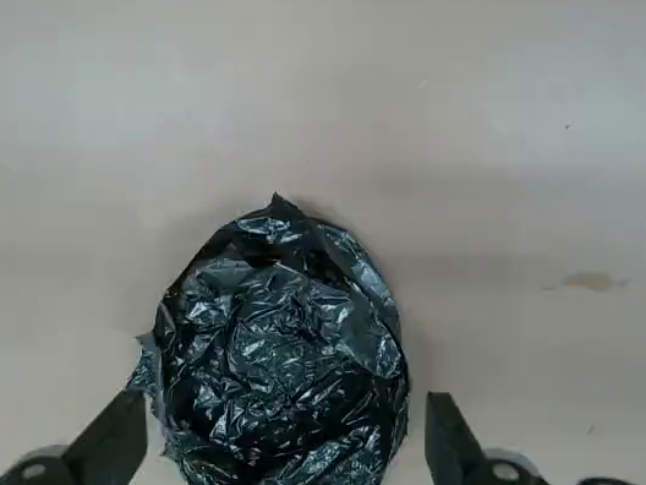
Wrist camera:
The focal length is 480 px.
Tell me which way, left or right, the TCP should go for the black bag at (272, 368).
Left.
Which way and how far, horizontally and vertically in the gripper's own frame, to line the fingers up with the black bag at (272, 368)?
5.1 centimetres left and 15.4 centimetres down.
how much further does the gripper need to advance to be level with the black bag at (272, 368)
41.3 centimetres.
